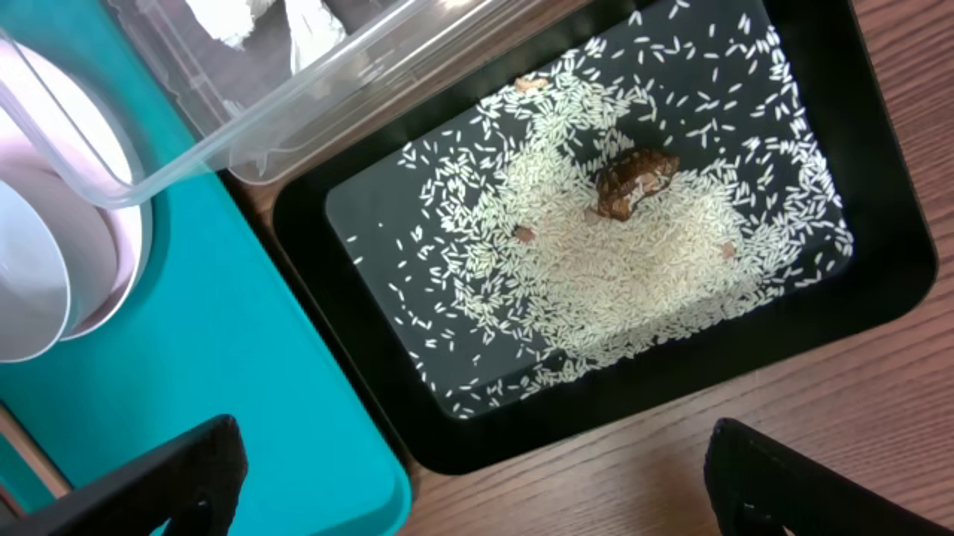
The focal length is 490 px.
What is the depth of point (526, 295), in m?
0.280
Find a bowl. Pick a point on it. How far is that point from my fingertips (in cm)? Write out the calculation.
Where the fingertips would meet: pixel (472, 443), depth ≈ 9.5 cm
Bowl: pixel (70, 216), depth ≈ 26.9 cm
Forward = object depth - fingertip depth = 26.9 - 9.5 = 17.4 cm
Right of the fingertips ≈ -22.6 cm
Down from the fingertips ≈ -6.2 cm
Total distance = √(forward² + right² + down²) = √(17.4² + (-22.6)² + (-6.2)²) = 29.2 cm
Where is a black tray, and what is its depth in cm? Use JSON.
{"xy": [880, 285], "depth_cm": 23.5}
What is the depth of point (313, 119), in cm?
25.8
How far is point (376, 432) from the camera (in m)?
0.306
